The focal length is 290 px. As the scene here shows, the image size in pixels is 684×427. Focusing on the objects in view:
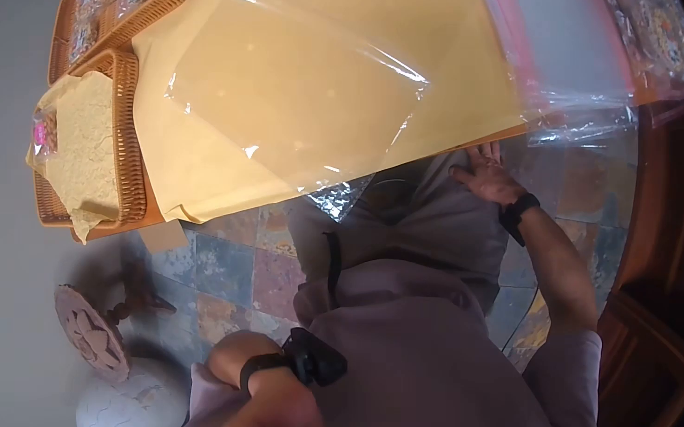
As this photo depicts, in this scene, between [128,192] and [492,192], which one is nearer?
[128,192]

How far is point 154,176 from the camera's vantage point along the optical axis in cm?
28.9

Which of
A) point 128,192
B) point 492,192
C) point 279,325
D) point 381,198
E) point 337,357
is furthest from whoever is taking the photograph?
point 279,325

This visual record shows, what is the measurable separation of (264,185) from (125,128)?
0.204m

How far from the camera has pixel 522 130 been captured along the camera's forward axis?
23.4 cm

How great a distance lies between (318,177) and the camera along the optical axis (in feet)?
0.904

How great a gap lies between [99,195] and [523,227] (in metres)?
0.648

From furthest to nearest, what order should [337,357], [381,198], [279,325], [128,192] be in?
[279,325] > [381,198] > [128,192] > [337,357]

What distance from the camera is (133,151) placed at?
0.288 m

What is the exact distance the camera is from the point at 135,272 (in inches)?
48.04

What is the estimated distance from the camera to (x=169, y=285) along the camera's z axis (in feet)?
4.000

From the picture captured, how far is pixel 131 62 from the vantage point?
26.4 centimetres

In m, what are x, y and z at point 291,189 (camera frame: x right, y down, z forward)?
(-0.051, -0.023, 0.283)

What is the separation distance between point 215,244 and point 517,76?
1186 mm

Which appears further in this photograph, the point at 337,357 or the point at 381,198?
the point at 381,198

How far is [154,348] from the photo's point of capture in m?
1.299

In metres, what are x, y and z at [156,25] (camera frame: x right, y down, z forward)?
(-0.237, -0.245, 0.254)

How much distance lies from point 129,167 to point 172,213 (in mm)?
87

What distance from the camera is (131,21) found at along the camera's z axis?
0.760 ft

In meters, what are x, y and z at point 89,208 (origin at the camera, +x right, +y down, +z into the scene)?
(-0.394, 0.003, 0.321)

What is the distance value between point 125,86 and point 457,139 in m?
0.405

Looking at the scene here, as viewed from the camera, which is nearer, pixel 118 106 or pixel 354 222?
pixel 118 106

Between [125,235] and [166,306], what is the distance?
1.433ft
